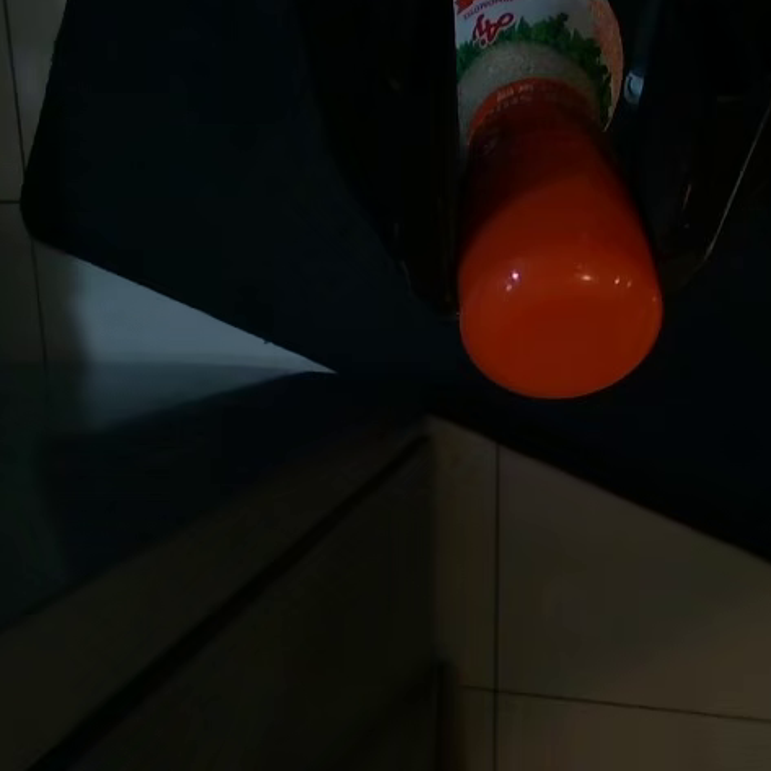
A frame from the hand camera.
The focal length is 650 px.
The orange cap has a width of 22 mm.
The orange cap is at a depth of 71 mm.
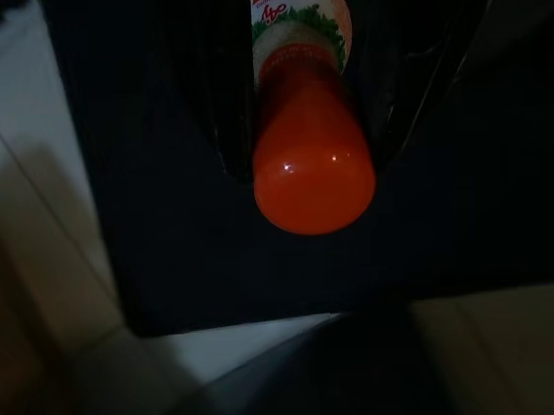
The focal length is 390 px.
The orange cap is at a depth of 71 mm.
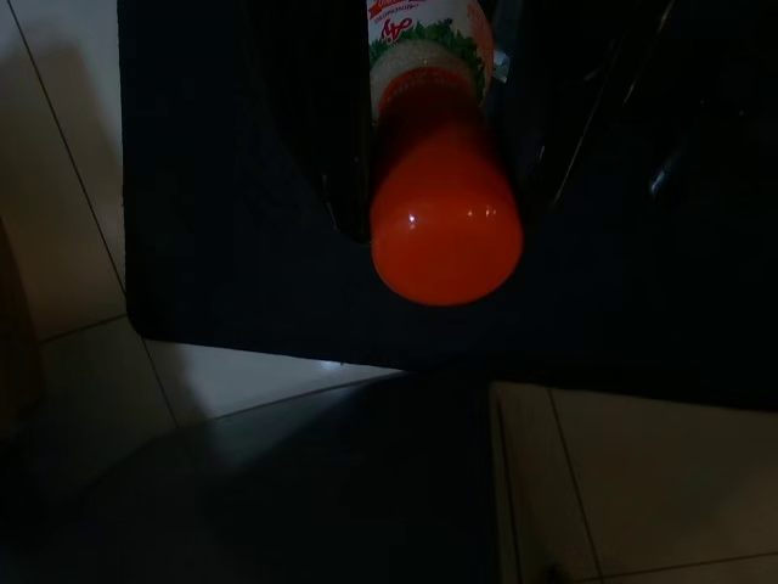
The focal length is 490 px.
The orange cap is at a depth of 69 mm.
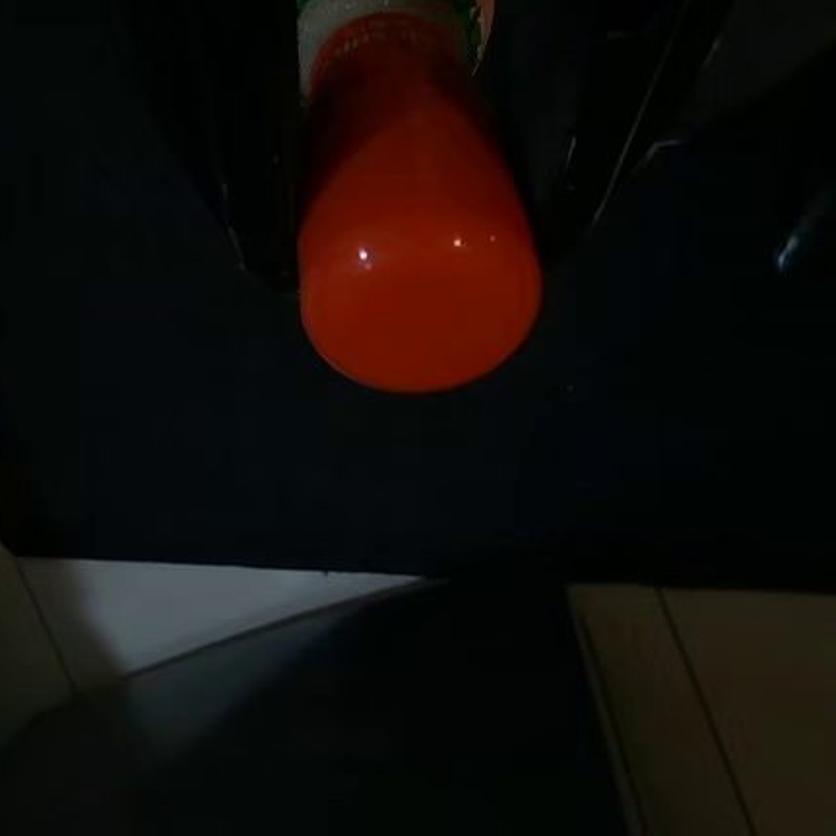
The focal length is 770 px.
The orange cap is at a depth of 71 mm.
